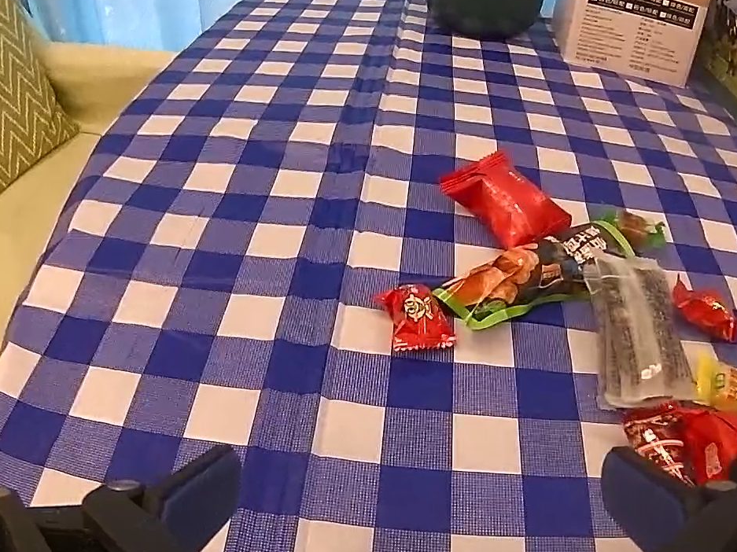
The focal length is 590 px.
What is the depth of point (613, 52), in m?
0.52
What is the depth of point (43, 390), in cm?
22.3
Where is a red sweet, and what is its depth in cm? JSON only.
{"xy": [515, 211], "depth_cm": 31.2}
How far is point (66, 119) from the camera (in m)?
0.94
